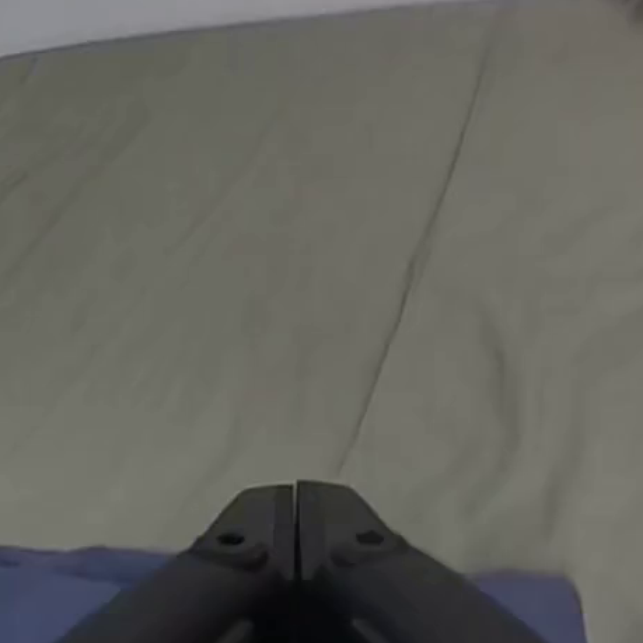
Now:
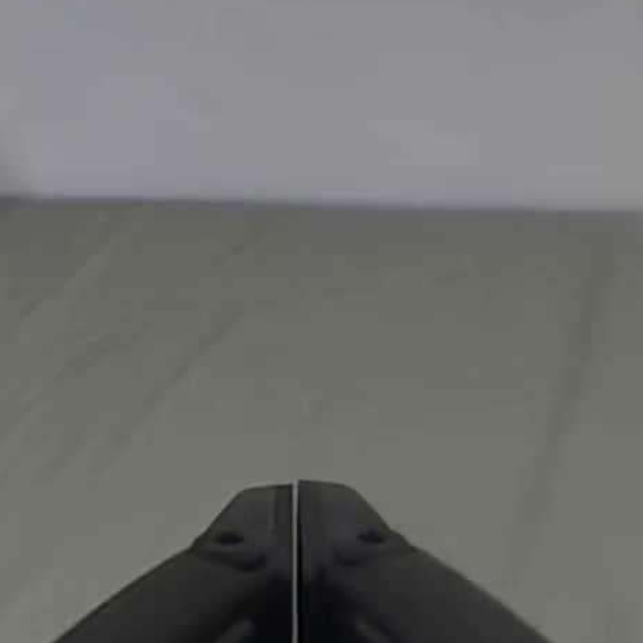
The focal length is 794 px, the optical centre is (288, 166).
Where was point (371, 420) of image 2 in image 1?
[261, 203]
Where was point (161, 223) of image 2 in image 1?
[70, 66]
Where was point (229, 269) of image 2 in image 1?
[132, 95]
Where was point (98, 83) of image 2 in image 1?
out of view
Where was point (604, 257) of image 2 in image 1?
[499, 35]
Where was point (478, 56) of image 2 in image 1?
out of view
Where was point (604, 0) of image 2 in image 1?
out of view
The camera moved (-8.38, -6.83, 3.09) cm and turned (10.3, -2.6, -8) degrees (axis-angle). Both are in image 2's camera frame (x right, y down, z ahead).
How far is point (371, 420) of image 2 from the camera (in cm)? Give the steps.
Match in image 1: (261, 203)
Lens distortion: too large to triangulate
Estimated depth ≈ 71.7 cm
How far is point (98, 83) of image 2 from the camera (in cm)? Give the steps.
Match in image 1: out of view, so can't triangulate
Estimated depth ≈ 132.2 cm
